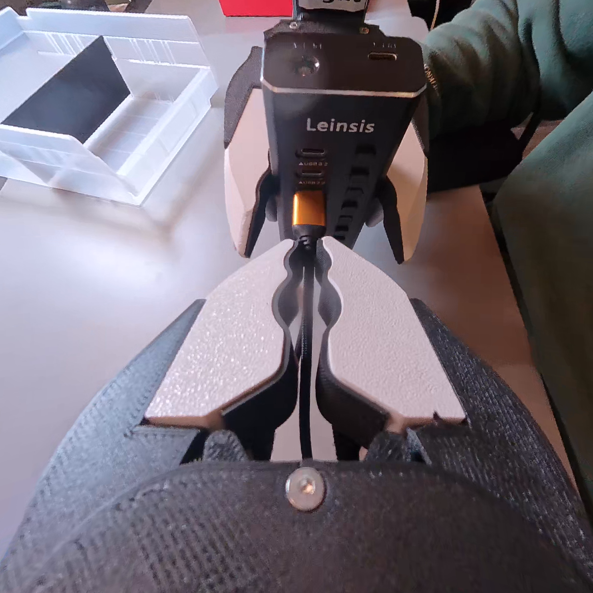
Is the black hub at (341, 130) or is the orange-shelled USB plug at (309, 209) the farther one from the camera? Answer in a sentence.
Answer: Comparing how far the black hub at (341, 130) and the orange-shelled USB plug at (309, 209) are from the camera, the farther is the orange-shelled USB plug.
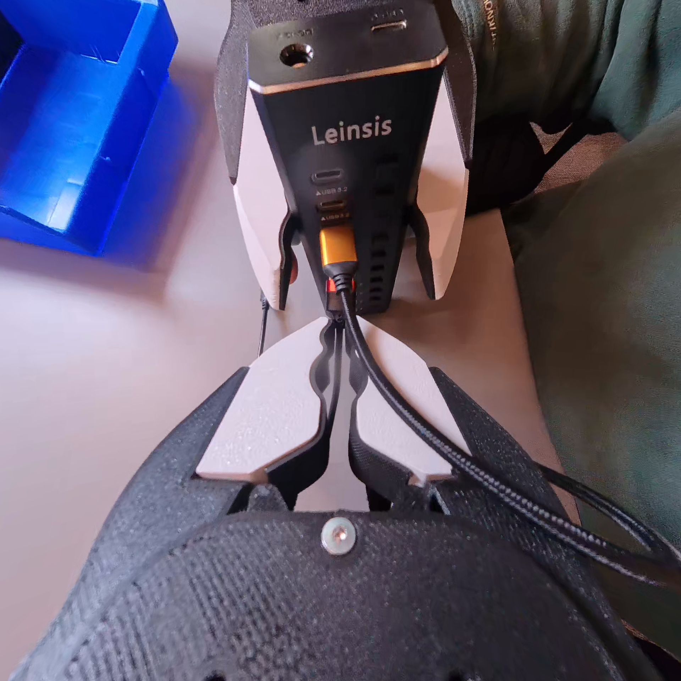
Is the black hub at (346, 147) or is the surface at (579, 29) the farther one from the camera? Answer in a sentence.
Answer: Comparing how far the black hub at (346, 147) and the surface at (579, 29) are from the camera, the farther is the surface at (579, 29).
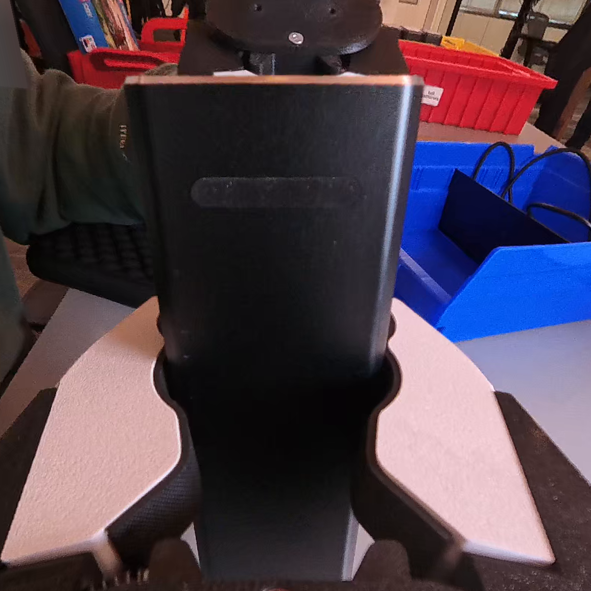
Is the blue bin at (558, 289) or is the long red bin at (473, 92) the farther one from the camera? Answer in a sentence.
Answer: Comparing how far the blue bin at (558, 289) and the long red bin at (473, 92) are from the camera, the farther is the long red bin.
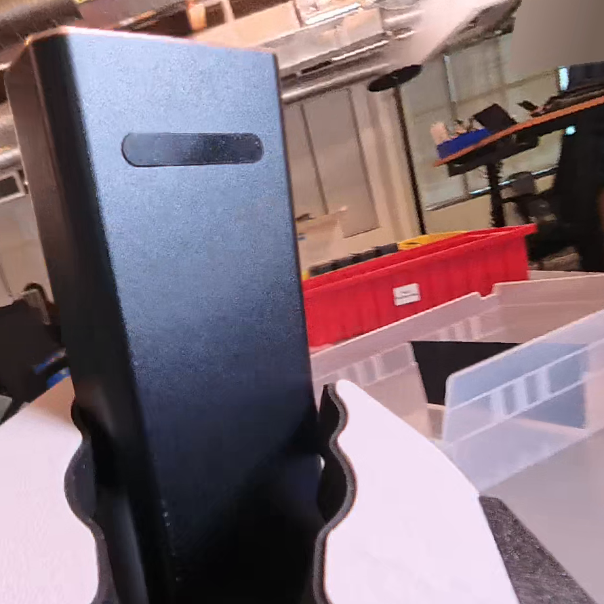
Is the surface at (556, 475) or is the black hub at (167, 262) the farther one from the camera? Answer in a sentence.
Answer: Comparing how far the surface at (556, 475) and the black hub at (167, 262) are from the camera, the farther is the surface at (556, 475).
